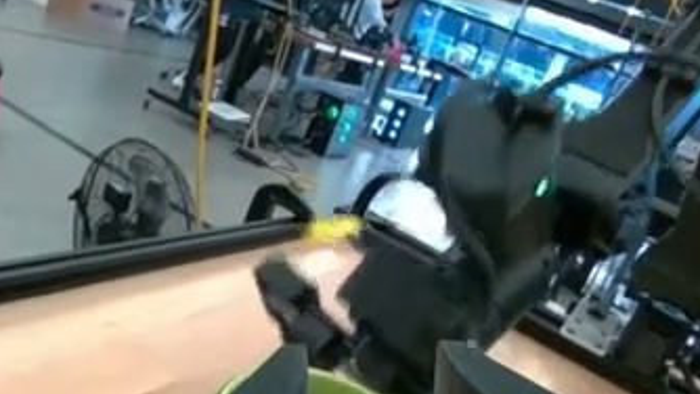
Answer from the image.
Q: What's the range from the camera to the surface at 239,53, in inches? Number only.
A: 184.2
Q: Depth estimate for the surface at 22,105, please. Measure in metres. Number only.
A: 3.602
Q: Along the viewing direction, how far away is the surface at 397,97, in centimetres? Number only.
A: 482.1
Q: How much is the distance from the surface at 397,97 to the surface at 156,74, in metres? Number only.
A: 1.916
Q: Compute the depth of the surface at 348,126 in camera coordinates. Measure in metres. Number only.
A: 4.776
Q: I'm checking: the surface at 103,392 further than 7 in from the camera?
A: Yes
